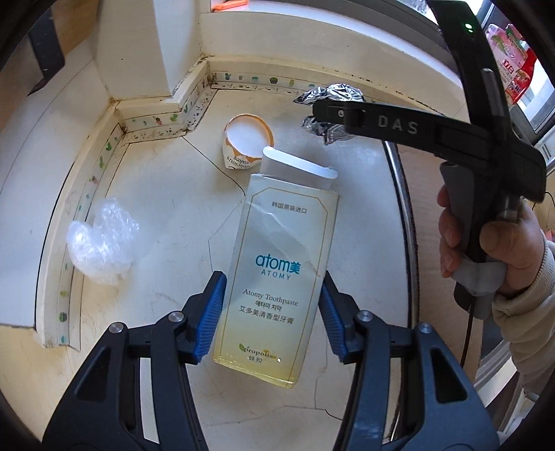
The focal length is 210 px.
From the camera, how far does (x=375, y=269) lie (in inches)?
8.04

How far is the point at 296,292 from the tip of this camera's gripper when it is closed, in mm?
26

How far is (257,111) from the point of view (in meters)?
0.267

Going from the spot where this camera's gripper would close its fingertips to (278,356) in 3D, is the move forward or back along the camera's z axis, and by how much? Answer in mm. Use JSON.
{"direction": "back", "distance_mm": 29}

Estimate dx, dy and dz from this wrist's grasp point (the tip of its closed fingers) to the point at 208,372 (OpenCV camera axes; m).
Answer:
(-0.056, 0.100, 0.016)

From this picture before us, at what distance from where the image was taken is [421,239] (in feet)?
0.707

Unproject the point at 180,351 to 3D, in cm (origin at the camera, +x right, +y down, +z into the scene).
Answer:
(-3.6, 5.3, 6.7)

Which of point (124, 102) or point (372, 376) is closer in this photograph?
point (372, 376)

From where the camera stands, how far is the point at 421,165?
26.4cm

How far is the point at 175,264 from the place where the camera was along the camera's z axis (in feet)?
0.587

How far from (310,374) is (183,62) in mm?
365

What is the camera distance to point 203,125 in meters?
0.245

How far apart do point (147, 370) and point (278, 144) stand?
283mm

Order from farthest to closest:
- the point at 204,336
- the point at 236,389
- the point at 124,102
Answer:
the point at 124,102
the point at 236,389
the point at 204,336

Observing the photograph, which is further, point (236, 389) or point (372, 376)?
point (236, 389)

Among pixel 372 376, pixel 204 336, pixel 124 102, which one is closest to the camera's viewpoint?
pixel 372 376

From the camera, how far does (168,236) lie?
188 mm

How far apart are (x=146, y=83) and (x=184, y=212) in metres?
0.164

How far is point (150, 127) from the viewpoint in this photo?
0.230 meters

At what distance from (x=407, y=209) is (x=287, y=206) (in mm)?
200

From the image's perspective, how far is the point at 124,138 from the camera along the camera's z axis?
0.219m

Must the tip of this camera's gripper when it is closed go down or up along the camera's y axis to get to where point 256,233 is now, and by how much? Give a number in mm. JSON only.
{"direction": "up", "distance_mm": 27}

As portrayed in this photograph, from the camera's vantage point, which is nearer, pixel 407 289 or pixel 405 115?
pixel 405 115

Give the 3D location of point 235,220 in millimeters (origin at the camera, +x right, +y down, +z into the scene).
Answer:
(-36, 1, 203)

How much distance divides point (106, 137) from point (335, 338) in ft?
0.965

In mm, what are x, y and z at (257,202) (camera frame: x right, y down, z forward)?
(-9, -9, 120)

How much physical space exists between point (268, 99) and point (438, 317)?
0.376 metres
